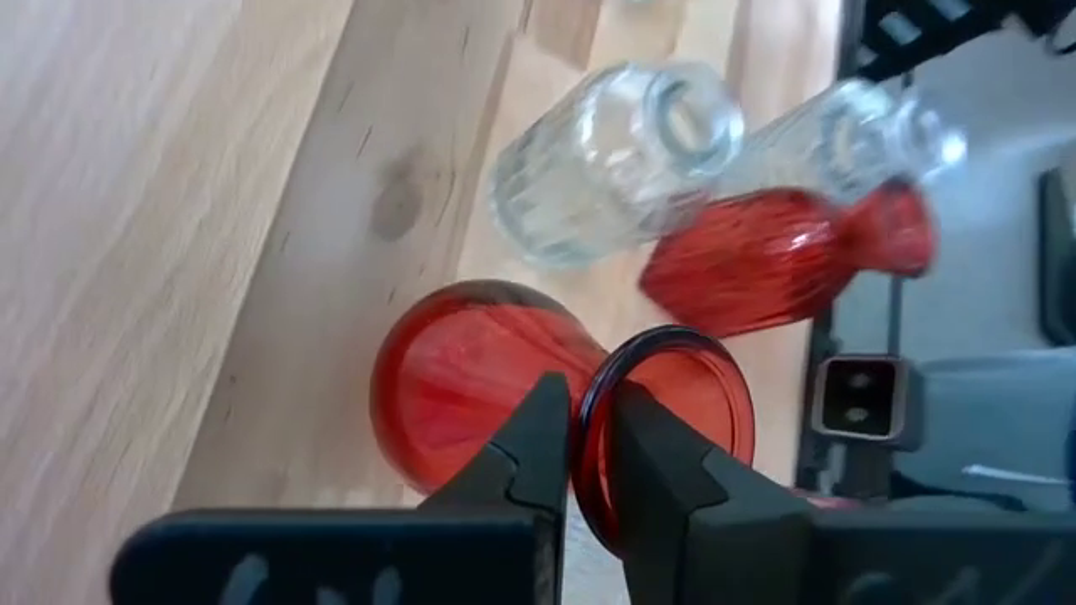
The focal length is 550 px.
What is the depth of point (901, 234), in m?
0.191
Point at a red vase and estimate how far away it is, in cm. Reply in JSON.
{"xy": [745, 274], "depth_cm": 23.0}
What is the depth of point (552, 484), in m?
0.064
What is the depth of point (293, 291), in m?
0.195
